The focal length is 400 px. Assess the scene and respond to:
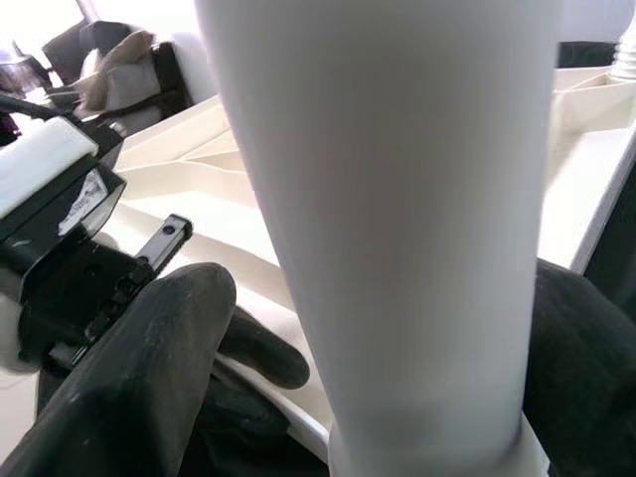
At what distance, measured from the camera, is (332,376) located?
0.063 meters

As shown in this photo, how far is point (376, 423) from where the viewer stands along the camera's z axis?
0.063 m

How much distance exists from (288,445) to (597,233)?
21.1 cm

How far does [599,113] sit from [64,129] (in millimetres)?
356

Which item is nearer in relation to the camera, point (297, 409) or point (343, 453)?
point (343, 453)

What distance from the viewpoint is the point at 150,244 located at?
0.595 ft

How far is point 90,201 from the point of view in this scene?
0.125 meters

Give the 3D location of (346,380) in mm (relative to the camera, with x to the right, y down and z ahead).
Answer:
(4, 22, 61)

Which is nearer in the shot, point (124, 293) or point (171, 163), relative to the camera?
point (124, 293)

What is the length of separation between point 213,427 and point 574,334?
149 mm

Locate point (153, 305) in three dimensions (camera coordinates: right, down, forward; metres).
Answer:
(-0.028, 0.012, 0.069)

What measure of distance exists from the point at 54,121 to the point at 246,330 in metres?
0.106

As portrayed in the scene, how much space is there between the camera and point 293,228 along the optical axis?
0.175 feet

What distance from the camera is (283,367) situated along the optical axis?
169 mm

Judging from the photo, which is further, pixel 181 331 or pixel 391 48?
pixel 181 331

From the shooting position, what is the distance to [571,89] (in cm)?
32.6

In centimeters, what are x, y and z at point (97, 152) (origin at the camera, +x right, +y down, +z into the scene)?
(-7.1, -2.7, 12.9)

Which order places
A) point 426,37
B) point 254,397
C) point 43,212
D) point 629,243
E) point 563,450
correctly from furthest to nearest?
point 629,243 > point 254,397 > point 43,212 > point 563,450 > point 426,37

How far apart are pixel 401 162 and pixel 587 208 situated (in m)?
0.241

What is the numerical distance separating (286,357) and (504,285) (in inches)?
5.20

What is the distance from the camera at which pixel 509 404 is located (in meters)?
0.064

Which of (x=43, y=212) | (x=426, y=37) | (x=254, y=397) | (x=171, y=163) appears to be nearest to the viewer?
(x=426, y=37)

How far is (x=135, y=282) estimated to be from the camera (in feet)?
0.530
